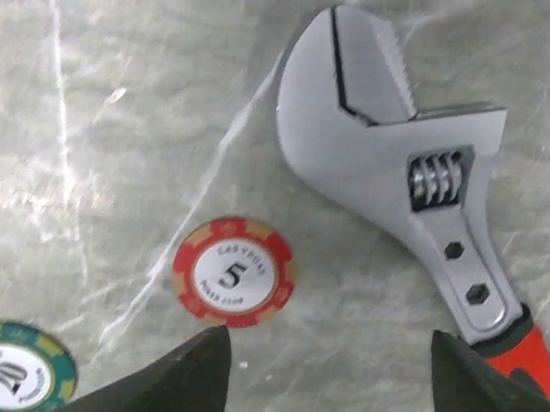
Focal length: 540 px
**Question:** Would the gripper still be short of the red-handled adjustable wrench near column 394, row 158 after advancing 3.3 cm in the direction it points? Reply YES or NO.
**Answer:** YES.

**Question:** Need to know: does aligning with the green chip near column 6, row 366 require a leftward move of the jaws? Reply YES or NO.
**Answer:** YES.

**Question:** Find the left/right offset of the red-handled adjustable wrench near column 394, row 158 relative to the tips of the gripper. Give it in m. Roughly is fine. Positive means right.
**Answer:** 0.02

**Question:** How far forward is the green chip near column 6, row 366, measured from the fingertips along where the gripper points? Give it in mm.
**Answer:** 7

